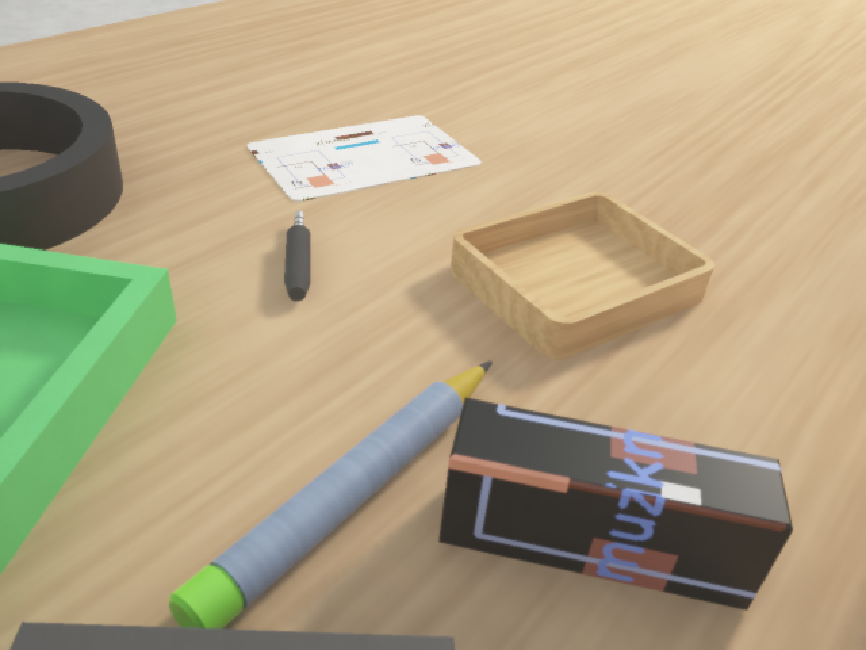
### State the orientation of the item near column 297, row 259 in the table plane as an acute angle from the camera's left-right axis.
Approximately 83°

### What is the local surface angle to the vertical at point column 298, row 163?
Approximately 90°

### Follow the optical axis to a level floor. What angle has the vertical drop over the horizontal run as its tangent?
Approximately 38°

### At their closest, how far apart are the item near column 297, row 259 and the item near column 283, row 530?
Approximately 57mm

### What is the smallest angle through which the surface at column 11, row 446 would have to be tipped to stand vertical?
Approximately 90°

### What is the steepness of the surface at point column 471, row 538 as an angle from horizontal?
Approximately 90°

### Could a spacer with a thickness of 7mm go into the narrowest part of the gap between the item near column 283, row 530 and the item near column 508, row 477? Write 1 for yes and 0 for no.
1

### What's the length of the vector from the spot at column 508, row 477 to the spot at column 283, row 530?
Approximately 48mm

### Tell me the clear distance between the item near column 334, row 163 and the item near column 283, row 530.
Approximately 114mm

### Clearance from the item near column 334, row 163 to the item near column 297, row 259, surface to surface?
Approximately 17mm

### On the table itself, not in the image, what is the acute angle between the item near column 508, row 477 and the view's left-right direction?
Approximately 12°

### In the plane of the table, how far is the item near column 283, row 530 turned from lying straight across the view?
Approximately 52°

